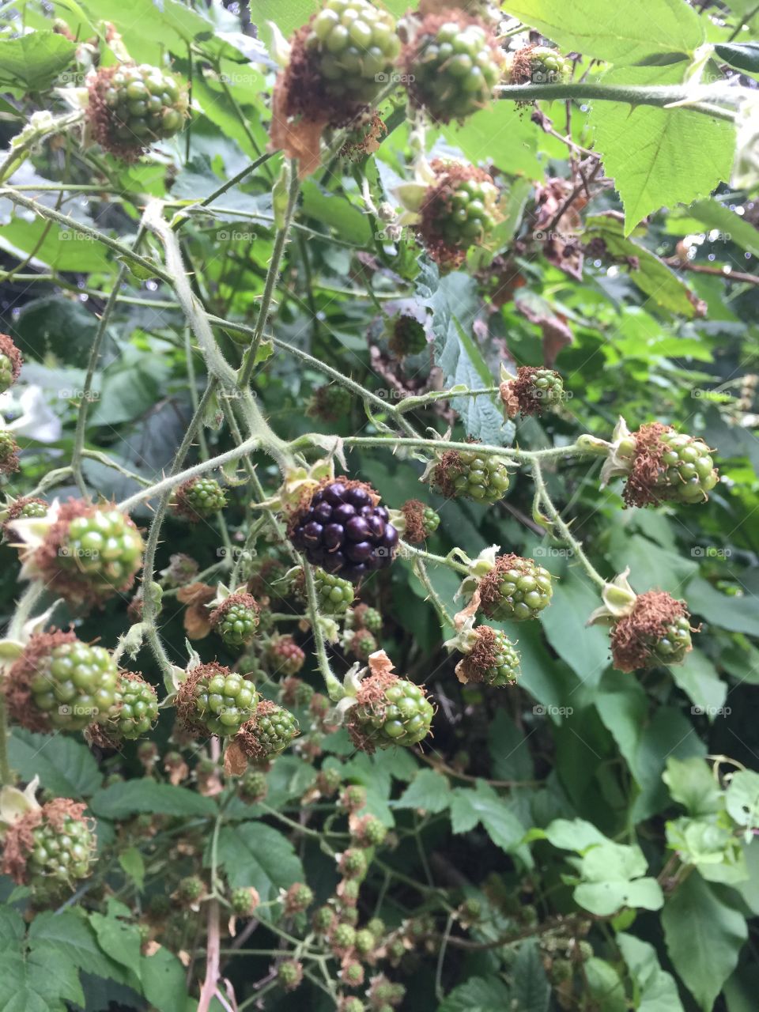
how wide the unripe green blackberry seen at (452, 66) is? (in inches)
0.6 inches.
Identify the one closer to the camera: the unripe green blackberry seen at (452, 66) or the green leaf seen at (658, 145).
The unripe green blackberry.
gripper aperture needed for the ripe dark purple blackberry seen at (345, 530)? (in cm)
1.7 centimetres.
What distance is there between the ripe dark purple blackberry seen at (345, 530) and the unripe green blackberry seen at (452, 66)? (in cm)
7.1 centimetres.
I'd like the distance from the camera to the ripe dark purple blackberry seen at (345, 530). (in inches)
5.8 inches.
